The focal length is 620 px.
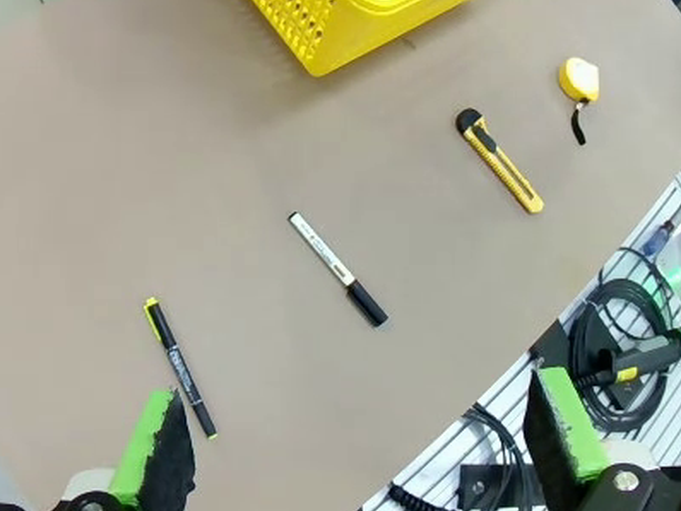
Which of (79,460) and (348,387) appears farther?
(348,387)

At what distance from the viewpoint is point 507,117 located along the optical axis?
2.374 ft

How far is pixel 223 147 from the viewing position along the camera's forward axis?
1.942 feet

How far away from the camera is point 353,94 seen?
65.6 centimetres

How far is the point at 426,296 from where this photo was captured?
0.628 metres

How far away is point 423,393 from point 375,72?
13.85 inches

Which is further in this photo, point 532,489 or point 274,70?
point 532,489

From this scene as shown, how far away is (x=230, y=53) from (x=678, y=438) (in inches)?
34.84

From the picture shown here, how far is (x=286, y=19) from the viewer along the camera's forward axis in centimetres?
58.9

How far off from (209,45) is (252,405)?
367 mm

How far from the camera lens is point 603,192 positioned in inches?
29.49

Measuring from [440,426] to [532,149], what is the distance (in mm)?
350

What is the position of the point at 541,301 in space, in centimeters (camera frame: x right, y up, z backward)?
(22.7, -5.4, -67.5)

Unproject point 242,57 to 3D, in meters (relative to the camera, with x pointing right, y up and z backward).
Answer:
(-0.103, 0.208, -0.622)

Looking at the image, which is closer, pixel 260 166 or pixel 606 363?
pixel 260 166

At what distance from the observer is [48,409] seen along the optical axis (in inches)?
19.02

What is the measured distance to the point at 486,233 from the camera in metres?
0.671
